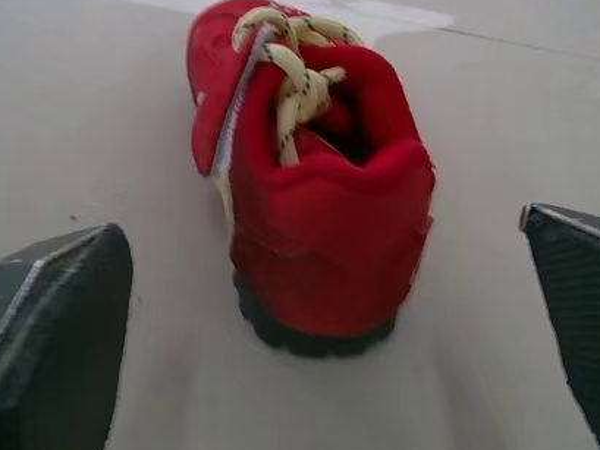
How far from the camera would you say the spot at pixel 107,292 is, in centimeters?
8.5 centimeters or so.

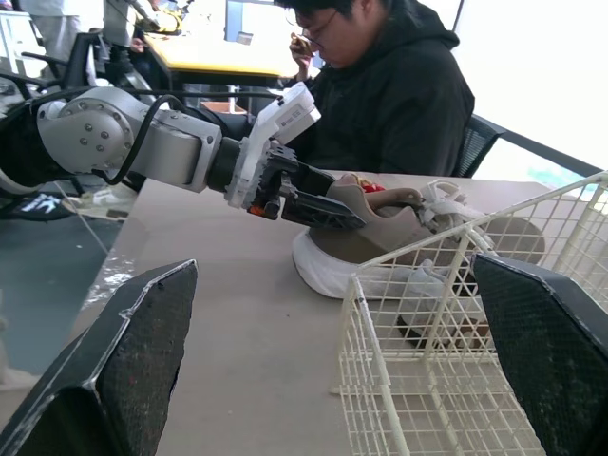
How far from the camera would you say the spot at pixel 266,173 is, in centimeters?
32.3 centimeters or so.

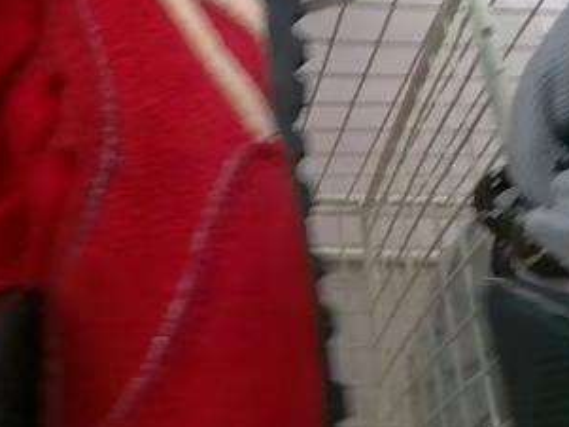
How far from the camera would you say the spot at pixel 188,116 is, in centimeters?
8.5 centimeters or so.

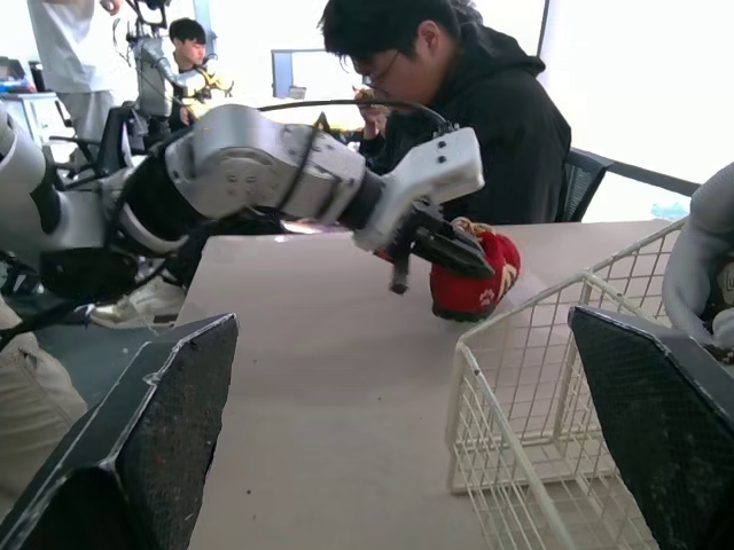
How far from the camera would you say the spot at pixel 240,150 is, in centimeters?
29.0 centimeters or so.

